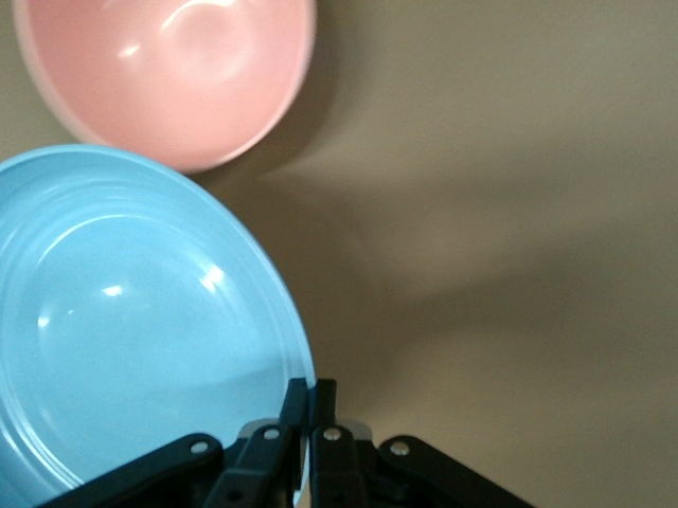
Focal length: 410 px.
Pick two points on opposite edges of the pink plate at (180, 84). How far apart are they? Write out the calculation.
True size ≈ 13.1 cm
Opposite edges: (37, 86), (299, 86)
Size in the image = 299 - 37 = 262 px
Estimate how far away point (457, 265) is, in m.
0.255
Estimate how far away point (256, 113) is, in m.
0.222
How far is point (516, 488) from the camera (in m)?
0.289
